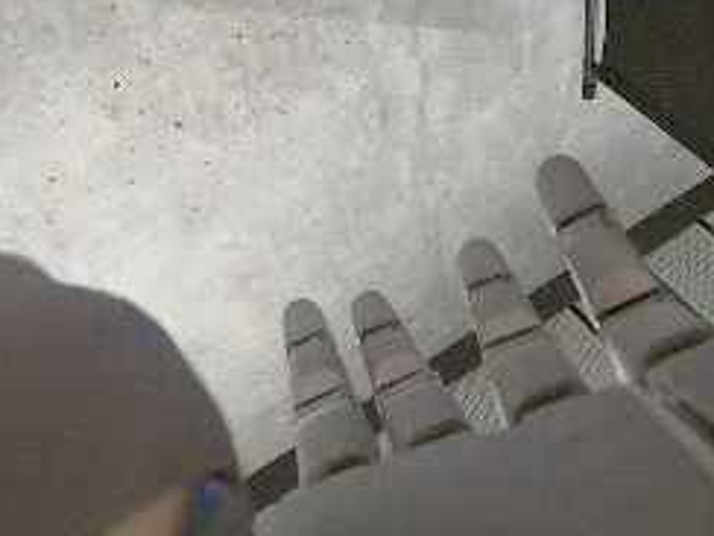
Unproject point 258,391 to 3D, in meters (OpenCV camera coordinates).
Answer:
(-0.196, 0.226, 1.293)

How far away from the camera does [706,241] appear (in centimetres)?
152.1

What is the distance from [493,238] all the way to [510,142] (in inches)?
9.02

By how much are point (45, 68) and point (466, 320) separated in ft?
3.430

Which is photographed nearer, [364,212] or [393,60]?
[393,60]

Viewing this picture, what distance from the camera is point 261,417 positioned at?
1353 mm

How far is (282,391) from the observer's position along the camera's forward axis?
1.336 metres

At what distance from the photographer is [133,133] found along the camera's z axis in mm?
846

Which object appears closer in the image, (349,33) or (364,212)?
(349,33)

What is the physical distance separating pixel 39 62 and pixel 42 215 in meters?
0.194

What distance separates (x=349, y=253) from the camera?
1.178 meters

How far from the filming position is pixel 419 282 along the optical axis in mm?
1336

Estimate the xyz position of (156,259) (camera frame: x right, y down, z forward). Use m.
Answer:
(-0.302, -0.011, 0.980)

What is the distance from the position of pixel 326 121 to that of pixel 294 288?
30.9 cm

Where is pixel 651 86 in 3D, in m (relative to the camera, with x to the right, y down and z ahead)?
(0.401, -0.227, 0.895)

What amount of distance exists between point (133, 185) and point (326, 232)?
0.345m

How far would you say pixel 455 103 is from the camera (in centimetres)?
107.8

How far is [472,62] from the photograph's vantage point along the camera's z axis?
1.039 metres

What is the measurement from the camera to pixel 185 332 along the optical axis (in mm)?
1103

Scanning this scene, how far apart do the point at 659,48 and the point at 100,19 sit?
2.258ft
